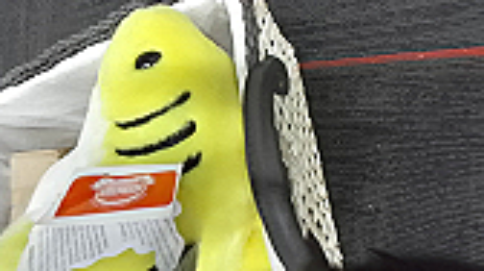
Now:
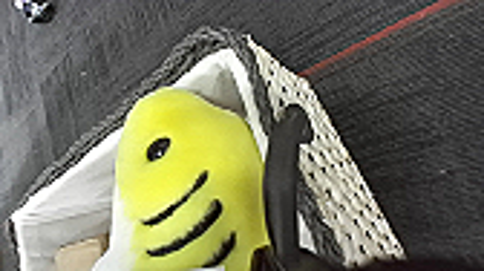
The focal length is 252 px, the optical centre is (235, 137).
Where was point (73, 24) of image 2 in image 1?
out of view
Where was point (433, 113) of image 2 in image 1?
[387, 153]
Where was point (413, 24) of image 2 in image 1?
[408, 62]
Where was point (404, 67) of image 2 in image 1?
[382, 101]
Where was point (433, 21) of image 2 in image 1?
[425, 68]
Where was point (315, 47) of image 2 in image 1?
[311, 44]
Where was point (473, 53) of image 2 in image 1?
[444, 113]
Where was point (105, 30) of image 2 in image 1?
out of view
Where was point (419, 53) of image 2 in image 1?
[401, 92]
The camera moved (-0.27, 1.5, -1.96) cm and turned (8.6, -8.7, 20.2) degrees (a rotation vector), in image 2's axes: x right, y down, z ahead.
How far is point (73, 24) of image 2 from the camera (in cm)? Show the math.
Match in image 1: out of view, so can't triangulate
Depth by eye ≈ 67.1 cm
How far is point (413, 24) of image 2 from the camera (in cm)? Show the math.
Match in image 1: (408, 62)
Lens distortion: small
Without the rotation = (408, 62) rotated by (-8.6, 8.7, -20.2) degrees = (425, 31)
Disparity in x = 425 − 413 = 12 px
Pixels from centre = 425 − 235 = 190 px
Depth = (focal length × move right − pixels from centre × move ahead) / disparity = (252 × (-0.27) − 190 × (-1.96)) / 12 = (-68.04 − (-372.4)) / 12 = 304.36 / 12 = 25.4 cm
